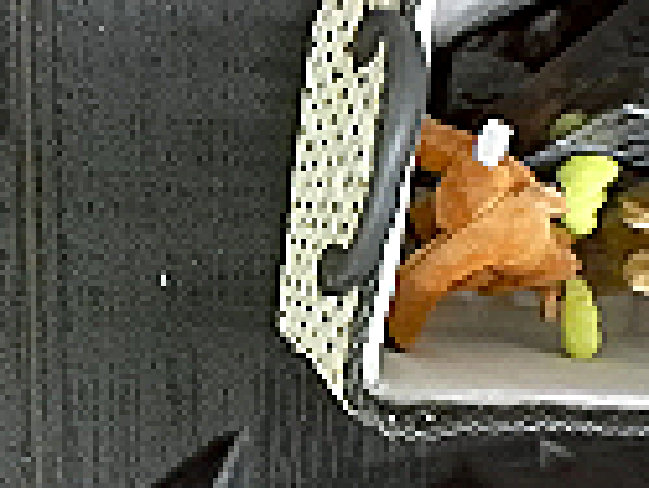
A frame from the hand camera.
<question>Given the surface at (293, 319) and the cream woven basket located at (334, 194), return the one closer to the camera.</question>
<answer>cream woven basket located at (334, 194)</answer>
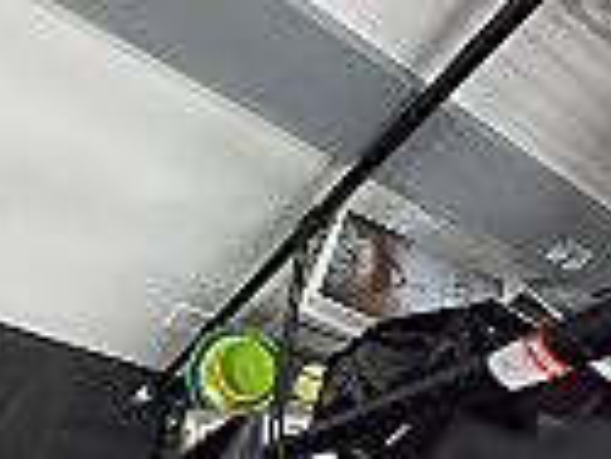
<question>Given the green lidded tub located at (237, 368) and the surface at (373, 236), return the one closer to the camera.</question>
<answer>surface at (373, 236)</answer>
